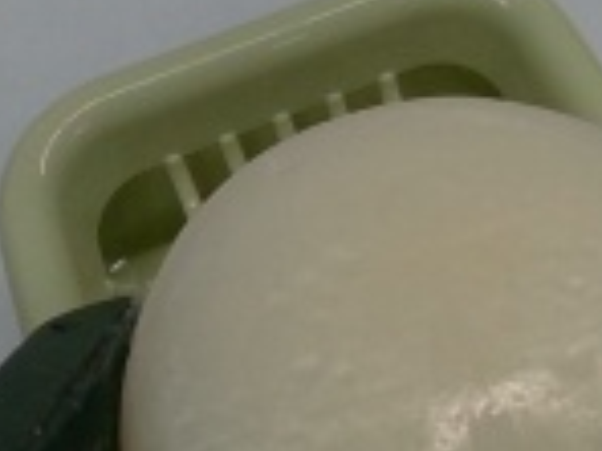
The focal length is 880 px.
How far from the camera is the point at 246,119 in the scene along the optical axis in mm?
134

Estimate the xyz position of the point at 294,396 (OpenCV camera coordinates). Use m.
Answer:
(0.000, 0.014, 0.071)

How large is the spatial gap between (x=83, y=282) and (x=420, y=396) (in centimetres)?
6.4

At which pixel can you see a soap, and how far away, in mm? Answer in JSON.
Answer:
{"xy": [465, 436], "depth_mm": 67}

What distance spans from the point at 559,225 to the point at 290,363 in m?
0.026

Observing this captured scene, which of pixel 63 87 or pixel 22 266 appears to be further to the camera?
pixel 63 87

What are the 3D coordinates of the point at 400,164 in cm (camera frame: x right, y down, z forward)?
(0.9, -0.5, 8.2)

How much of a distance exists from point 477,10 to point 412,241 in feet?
0.216

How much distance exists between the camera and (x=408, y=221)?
0.251 feet

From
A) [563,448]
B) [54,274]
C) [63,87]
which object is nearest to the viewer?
[563,448]

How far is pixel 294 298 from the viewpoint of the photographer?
7.5cm

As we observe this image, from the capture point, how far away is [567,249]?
7.4cm

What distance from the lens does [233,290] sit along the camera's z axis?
0.078 metres

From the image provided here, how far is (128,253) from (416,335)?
80mm

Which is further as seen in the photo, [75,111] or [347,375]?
[75,111]

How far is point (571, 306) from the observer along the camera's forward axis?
71 mm

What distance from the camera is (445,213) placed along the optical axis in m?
0.077

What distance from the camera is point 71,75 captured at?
0.171 metres
